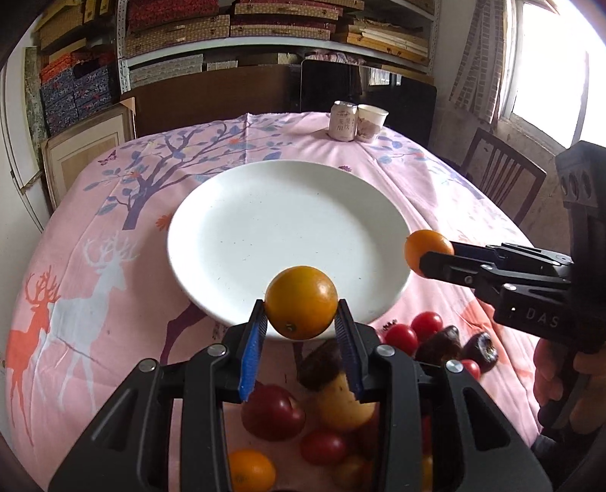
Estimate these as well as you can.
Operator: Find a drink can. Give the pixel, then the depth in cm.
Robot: x=343, y=121, 47.4 centimeters
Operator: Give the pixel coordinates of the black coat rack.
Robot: not in the image
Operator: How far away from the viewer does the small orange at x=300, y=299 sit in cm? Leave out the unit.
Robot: 10.4
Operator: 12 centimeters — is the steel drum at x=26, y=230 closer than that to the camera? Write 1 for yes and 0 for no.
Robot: not found
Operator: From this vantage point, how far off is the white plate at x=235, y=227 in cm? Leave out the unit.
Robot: 26.1
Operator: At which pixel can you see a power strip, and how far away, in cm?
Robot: not in view
